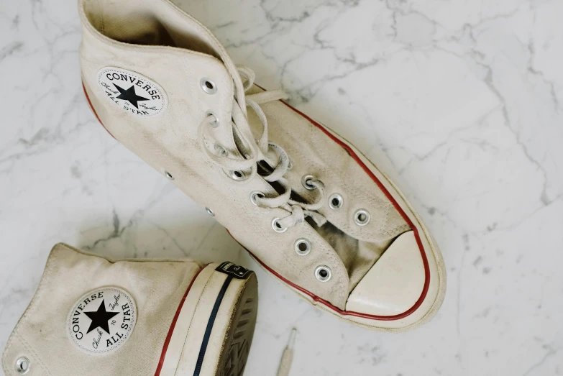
[request] What would a ruler say the black star logo at (129, 95) is, lengthwise (inches)?
[reply] 1.1 inches
[request] What depth does the camera see the shoe toe box at (391, 280) at (inches)?
[reply] 19.6 inches
[request] What's the minimum gripper opening that fits around the converse all star logo patch at (102, 319) (inches)?
[reply] 2.2 inches
[request] please estimate depth for the black star logo at (129, 95)
(Unit: inches)
[reply] 17.9 inches
[request] What distance separates the converse all star logo patch at (102, 319) from the camera (inches)?
[reply] 19.1 inches
[request] Length of the straight line joining the shoe toe box at (391, 280) and the converse all star logo patch at (102, 319) (inches)?
[reply] 9.1 inches
